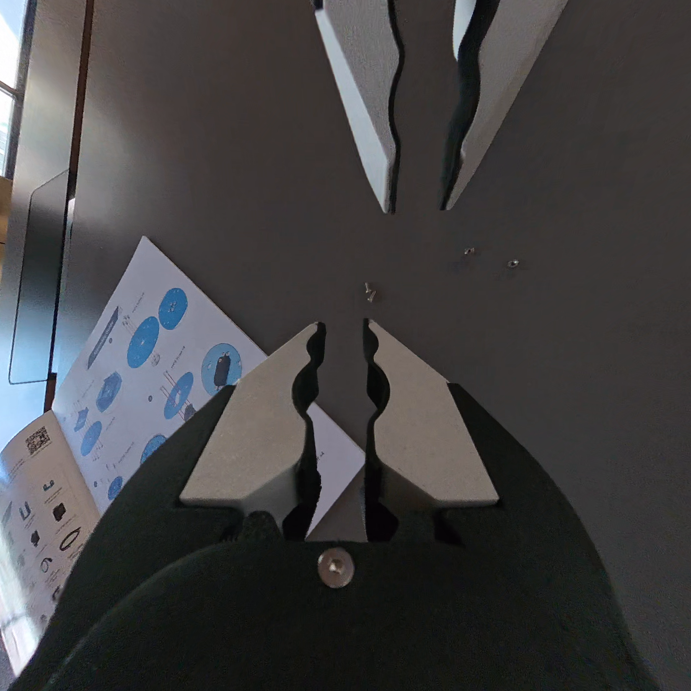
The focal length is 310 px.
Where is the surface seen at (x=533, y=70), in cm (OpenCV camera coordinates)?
(9.7, -14.2, 16.3)

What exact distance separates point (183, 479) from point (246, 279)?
18.3 centimetres

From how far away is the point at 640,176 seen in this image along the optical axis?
13.7 centimetres

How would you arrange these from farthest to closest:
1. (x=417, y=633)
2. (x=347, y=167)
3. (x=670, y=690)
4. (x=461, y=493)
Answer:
1. (x=347, y=167)
2. (x=670, y=690)
3. (x=461, y=493)
4. (x=417, y=633)

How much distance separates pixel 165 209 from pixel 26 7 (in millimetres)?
4948

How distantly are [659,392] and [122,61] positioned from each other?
55.5cm

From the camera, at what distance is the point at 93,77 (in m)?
0.380

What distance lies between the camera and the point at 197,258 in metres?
0.256

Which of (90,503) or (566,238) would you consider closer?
(566,238)

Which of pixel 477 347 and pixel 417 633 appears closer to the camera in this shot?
pixel 417 633

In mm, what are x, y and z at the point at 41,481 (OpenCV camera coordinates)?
(-281, 127, 283)

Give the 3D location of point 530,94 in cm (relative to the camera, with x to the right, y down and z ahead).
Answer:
(9.5, -12.9, 16.1)

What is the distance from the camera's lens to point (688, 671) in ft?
0.355

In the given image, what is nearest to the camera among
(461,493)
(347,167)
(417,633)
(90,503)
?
(417,633)

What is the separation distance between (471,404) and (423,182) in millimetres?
145

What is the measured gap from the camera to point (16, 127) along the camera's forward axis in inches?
109.74

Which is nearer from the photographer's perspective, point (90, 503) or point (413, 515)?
point (413, 515)

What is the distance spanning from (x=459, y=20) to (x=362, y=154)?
71 millimetres

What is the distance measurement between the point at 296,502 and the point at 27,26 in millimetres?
5122

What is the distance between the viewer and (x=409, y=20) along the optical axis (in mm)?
199

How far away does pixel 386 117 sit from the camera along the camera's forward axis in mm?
107

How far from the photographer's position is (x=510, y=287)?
0.501ft

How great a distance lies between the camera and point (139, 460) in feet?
0.819
